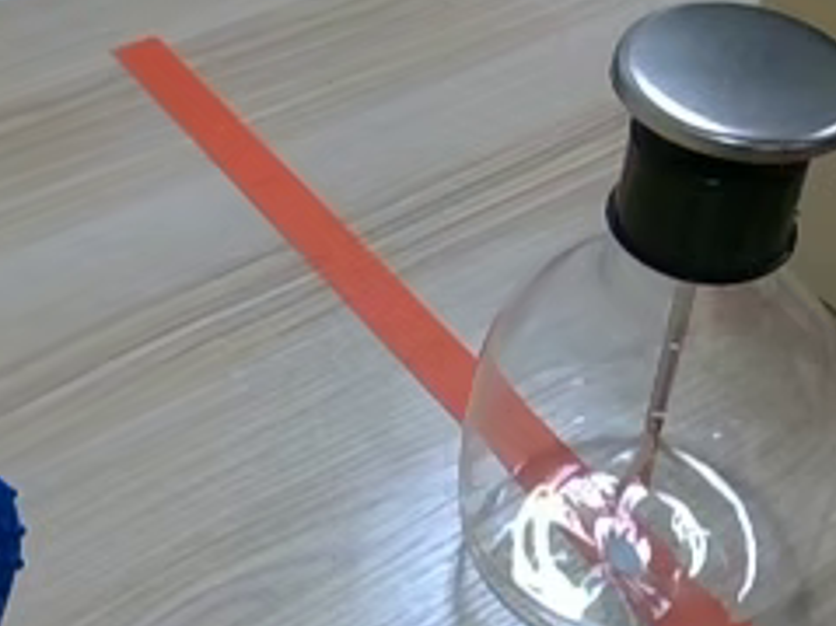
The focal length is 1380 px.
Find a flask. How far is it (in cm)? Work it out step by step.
Position in the image: (641, 445)
Opposite edges: (498, 316), (829, 345)
Size in pixels = √((829 − 498)² + (345 − 316)²) = 332 px
Actual size ≈ 7.6 cm
Depth = focal length × actual size / size in pixels = 1380 × 7.6 / 332 = 31.6 cm
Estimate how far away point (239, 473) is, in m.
0.391
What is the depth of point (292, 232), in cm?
45.7
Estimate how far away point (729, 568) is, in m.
0.333
